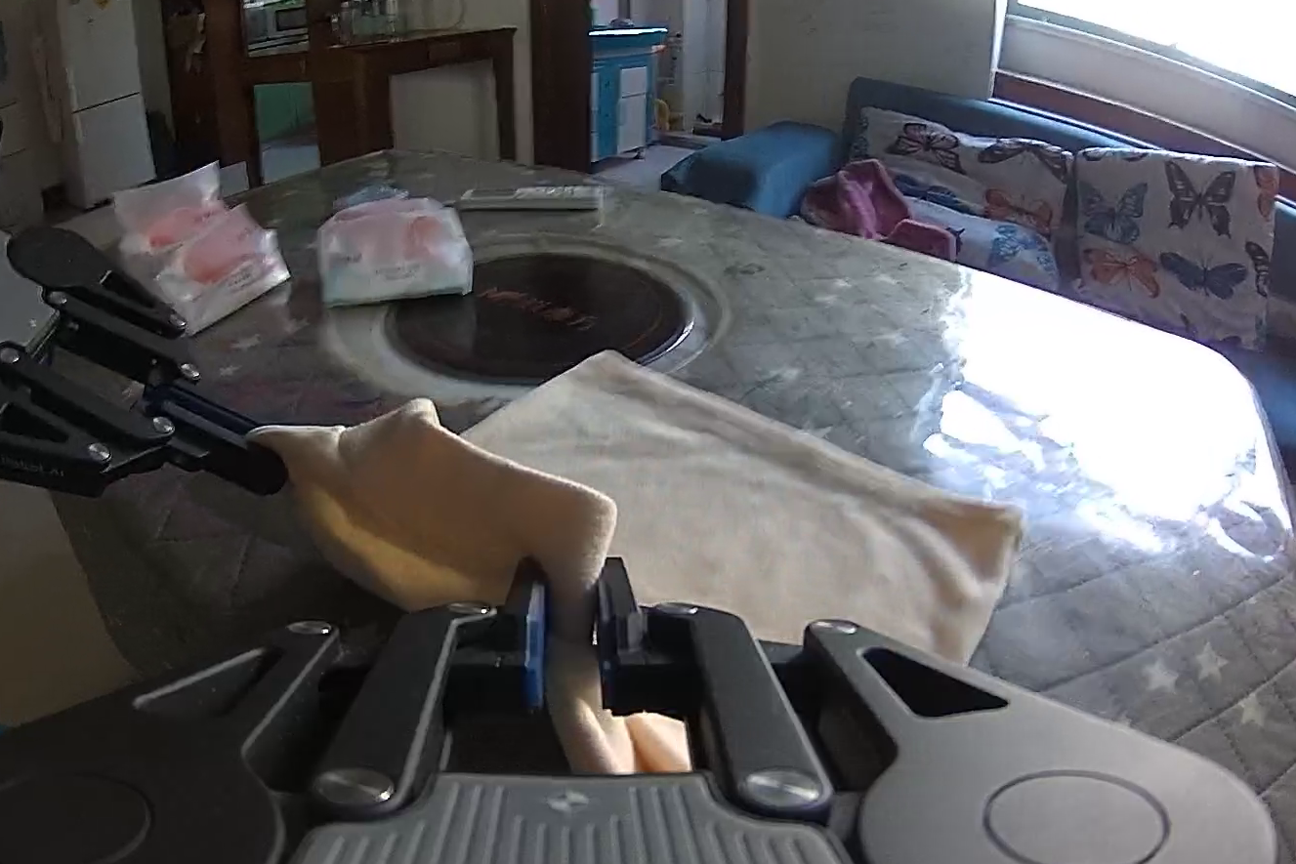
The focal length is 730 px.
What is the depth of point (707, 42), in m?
4.169
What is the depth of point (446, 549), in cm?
17.0
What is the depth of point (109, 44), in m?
3.255
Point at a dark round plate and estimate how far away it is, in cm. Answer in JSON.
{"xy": [537, 311], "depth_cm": 57.1}
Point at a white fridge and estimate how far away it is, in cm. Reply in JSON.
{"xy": [92, 52], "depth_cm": 318.4}
